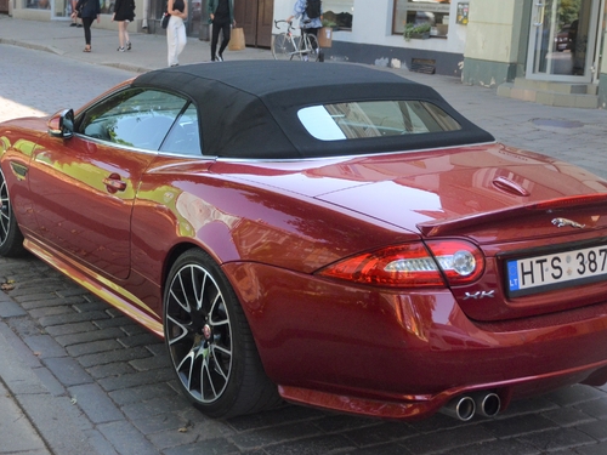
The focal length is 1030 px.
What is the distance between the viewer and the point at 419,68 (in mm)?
21797

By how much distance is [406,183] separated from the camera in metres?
4.08

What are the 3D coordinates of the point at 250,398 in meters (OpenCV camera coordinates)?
(-0.21, 0.69, 4.17)

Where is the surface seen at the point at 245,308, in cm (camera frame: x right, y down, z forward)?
(-23, 32, 404)

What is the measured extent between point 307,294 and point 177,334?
985mm

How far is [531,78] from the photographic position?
18.3 m

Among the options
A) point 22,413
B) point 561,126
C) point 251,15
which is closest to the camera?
point 22,413

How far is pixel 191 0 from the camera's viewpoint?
29740 mm

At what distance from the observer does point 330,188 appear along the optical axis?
13.3 ft

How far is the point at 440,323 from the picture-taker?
11.8 ft

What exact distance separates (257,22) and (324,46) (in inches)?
203

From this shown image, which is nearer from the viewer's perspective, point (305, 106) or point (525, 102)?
point (305, 106)

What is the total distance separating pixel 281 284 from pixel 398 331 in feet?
1.76

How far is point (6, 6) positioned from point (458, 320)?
39343 millimetres

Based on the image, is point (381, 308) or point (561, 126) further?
point (561, 126)

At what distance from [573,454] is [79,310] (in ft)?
9.79

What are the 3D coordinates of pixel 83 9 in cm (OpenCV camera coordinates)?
(-538, -533, 2511)

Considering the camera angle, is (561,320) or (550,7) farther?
(550,7)

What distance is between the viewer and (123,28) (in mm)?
25132

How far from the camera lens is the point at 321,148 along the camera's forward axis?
4550 mm

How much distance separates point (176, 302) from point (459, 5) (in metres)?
17.2

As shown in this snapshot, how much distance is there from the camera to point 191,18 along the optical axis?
98.1ft

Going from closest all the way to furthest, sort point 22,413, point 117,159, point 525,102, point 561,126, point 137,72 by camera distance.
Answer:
point 22,413
point 117,159
point 561,126
point 525,102
point 137,72
